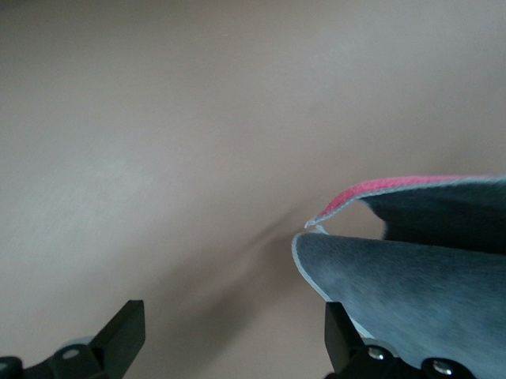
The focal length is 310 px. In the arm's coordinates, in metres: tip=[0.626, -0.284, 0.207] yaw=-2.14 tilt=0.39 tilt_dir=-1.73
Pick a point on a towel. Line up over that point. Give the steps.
Towel: pixel (411, 276)
Spot straight below the gripper: (184, 257)
Offset right in the picture ≈ 0.185 m
Offset up in the picture ≈ -0.010 m
Picture right, in the arm's axes = (cos(yaw), sin(yaw)) = (cos(-2.14), sin(-2.14)) = (-0.539, -0.842)
Picture up, in the arm's axes = (-sin(yaw), cos(yaw)) = (0.842, -0.539)
Move = offset right × picture right + offset up × picture up = 0.185 × (-0.539, -0.842) + (-0.010) × (0.842, -0.539) = (-0.108, -0.150) m
Target = tip + move = (0.626, -0.284) + (-0.108, -0.150) = (0.518, -0.434) m
Length of the move = √((-0.108)² + (-0.150)²) = 0.185 m
Already lined up (within 0.02 m)? 0.185 ≥ 0.02, so no
